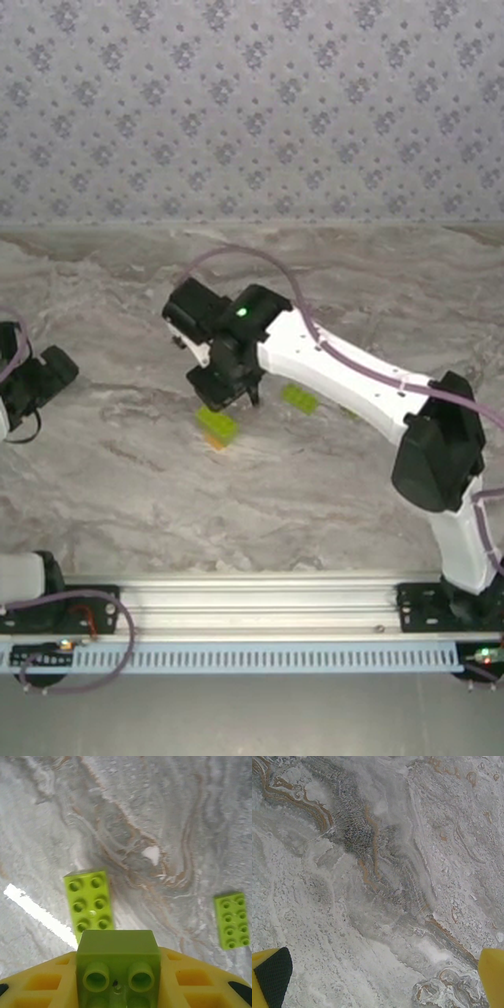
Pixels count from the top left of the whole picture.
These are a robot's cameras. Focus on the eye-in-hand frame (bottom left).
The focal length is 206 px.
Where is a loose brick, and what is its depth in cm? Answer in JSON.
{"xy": [89, 900], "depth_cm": 15.3}
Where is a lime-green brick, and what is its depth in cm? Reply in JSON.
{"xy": [116, 947], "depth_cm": 7.9}
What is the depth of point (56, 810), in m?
0.217
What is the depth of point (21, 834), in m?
0.220
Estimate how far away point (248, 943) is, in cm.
22.9
